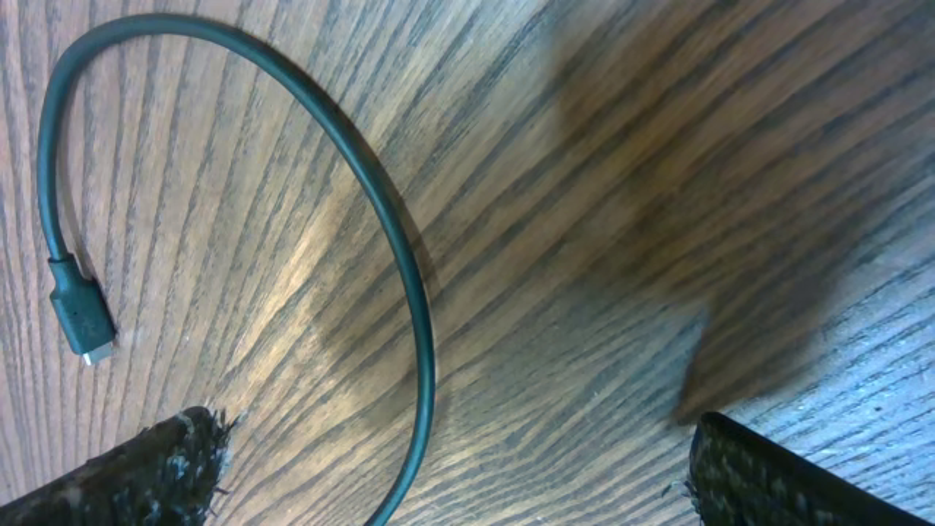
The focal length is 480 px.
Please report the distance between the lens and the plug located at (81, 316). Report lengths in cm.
15.4 centimeters
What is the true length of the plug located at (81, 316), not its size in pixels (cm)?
3.3 centimeters
